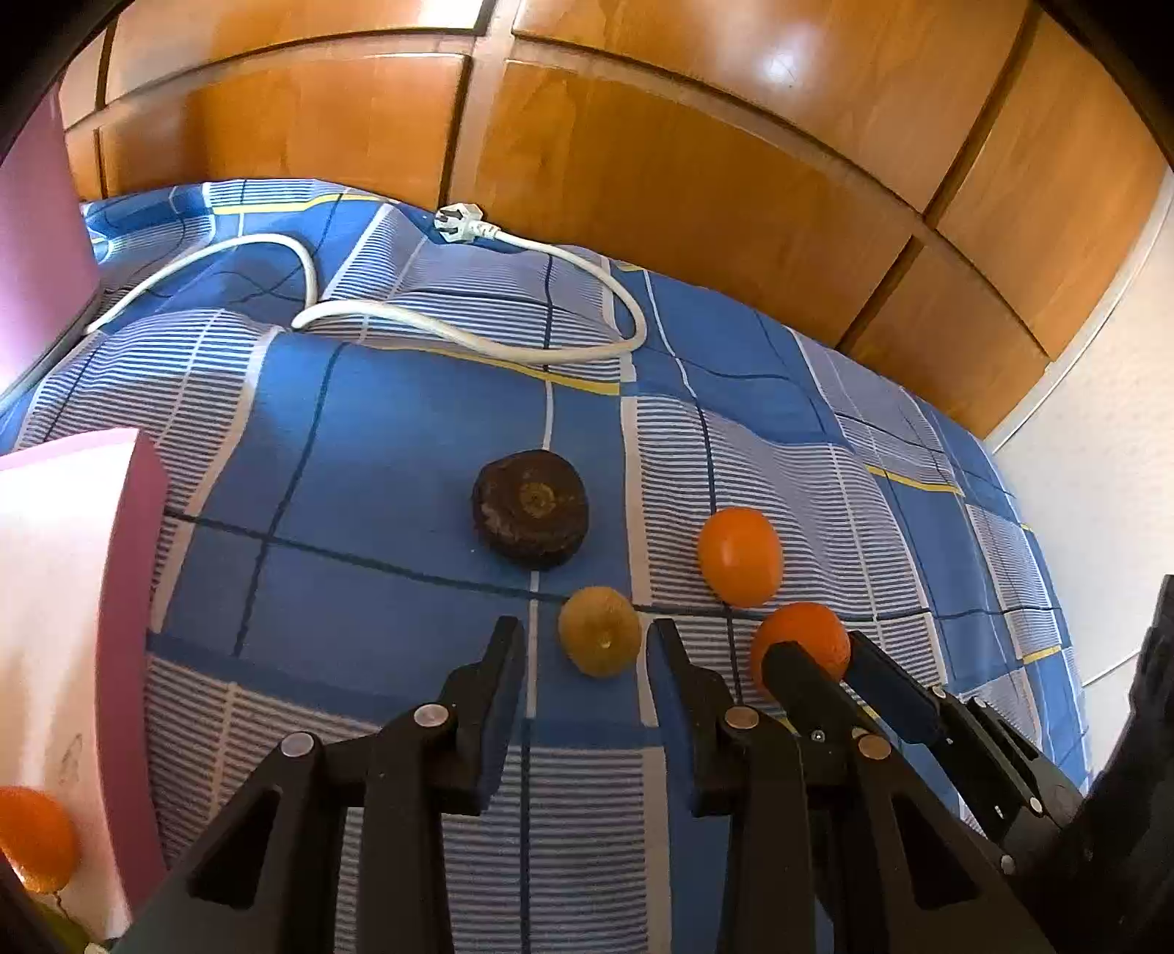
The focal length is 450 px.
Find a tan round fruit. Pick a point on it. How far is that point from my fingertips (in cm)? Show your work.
Where the fingertips would meet: pixel (581, 628), depth ≈ 13.1 cm
Tan round fruit: pixel (596, 621), depth ≈ 13.2 cm
Forward = object depth - fingertip depth = 13.2 - 13.1 = 0.1 cm
Right of the fingertips ≈ 0.5 cm
Down from the fingertips ≈ -0.2 cm
Total distance = √(forward² + right² + down²) = √(0.1² + 0.5² + (-0.2)²) = 0.5 cm
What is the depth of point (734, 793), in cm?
6.3
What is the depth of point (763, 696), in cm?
15.2
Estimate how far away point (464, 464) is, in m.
0.168
